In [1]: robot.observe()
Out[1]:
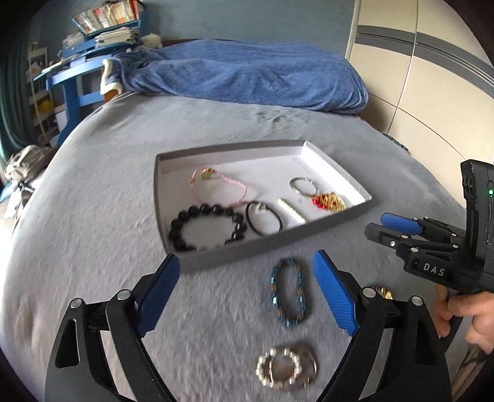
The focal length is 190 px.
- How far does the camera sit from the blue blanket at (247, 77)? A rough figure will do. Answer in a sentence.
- Along the camera's viewing axis, the blue blanket at (247, 77) is 725 mm out.
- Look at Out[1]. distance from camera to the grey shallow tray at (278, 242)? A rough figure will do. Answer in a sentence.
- Looking through the camera, the grey shallow tray at (278, 242) is about 196 mm away.
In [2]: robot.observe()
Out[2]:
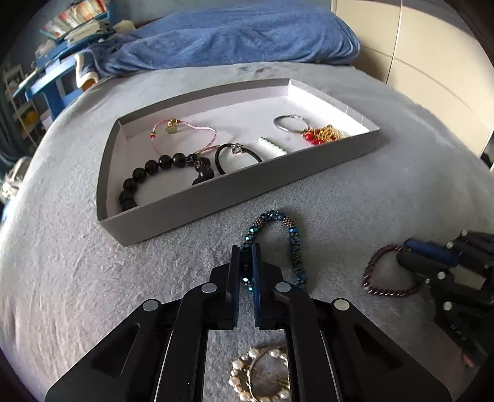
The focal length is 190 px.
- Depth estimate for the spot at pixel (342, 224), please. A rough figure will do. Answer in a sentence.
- The estimated depth of the spot at pixel (342, 224) from the camera is 137 mm.
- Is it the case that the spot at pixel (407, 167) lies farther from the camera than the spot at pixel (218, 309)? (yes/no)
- yes
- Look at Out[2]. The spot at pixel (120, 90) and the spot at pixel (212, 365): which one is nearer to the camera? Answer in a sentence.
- Looking at the spot at pixel (120, 90) and the spot at pixel (212, 365), what sits nearer the lens is the spot at pixel (212, 365).
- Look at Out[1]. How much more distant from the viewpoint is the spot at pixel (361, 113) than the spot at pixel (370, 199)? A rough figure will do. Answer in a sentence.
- Relative to the spot at pixel (370, 199), the spot at pixel (361, 113) is further back by 1141 mm.
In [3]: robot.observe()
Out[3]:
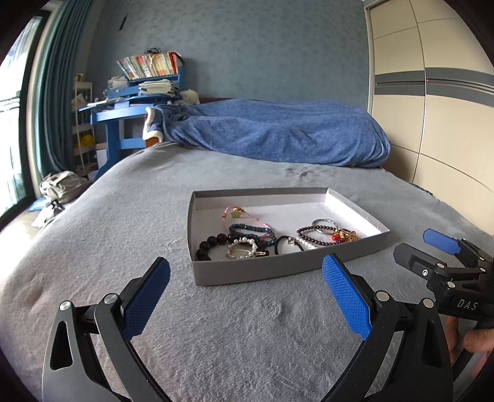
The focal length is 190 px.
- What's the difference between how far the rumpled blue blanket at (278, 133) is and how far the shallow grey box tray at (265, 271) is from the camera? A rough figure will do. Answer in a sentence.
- Taking the shallow grey box tray at (265, 271) as the reference, the rumpled blue blanket at (278, 133) is farther away by 706 mm.
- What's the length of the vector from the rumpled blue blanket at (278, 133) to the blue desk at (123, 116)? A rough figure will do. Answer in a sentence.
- The distance separating the rumpled blue blanket at (278, 133) and the blue desk at (123, 116) is roughly 1142 mm.
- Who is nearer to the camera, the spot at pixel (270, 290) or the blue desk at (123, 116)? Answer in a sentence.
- Between the spot at pixel (270, 290) and the blue desk at (123, 116), the one closer to the camera is the spot at pixel (270, 290).
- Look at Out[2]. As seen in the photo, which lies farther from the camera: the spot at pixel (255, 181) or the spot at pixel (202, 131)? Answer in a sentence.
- Ranking the spot at pixel (255, 181) and the spot at pixel (202, 131) by depth, the farther comes out as the spot at pixel (202, 131).
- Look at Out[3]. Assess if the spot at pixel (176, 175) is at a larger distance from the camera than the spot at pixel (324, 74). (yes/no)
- no
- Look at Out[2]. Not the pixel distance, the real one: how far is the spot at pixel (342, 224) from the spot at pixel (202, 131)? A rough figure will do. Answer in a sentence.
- The distance separating the spot at pixel (342, 224) and the spot at pixel (202, 131) is roughly 187 mm.
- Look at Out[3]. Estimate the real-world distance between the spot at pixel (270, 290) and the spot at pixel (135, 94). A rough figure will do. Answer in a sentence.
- The spot at pixel (270, 290) and the spot at pixel (135, 94) are 1769 mm apart.
